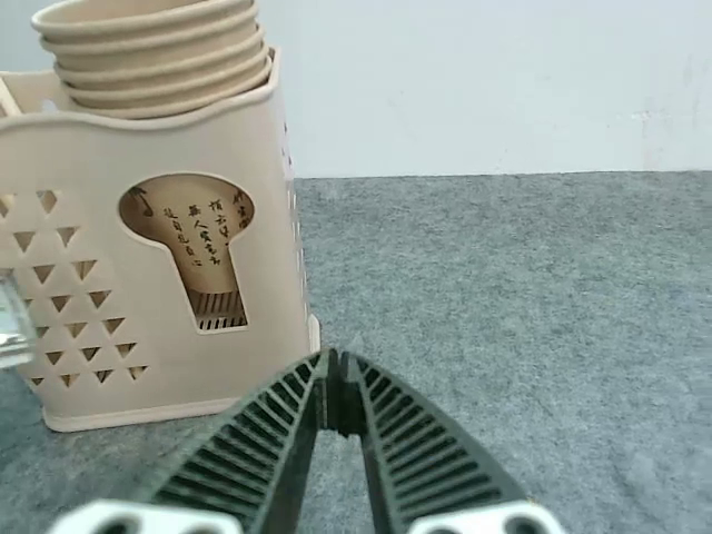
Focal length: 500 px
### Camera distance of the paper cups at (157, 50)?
The paper cups at (157, 50) appears at a camera distance of 150 millimeters.

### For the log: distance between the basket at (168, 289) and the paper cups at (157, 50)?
As the crow flies, the basket at (168, 289) to the paper cups at (157, 50) is 95 millimeters.

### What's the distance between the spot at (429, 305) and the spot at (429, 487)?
As the crow flies, the spot at (429, 305) to the spot at (429, 487) is 235 millimeters.

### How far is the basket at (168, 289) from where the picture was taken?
The distance from the camera to the basket at (168, 289) is 207 millimeters.

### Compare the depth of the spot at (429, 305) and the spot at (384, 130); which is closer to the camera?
For the spot at (429, 305) versus the spot at (384, 130), closer to the camera is the spot at (429, 305).

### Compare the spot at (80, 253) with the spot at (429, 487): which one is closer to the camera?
Depth-wise, of the spot at (80, 253) and the spot at (429, 487), the nearer is the spot at (429, 487).

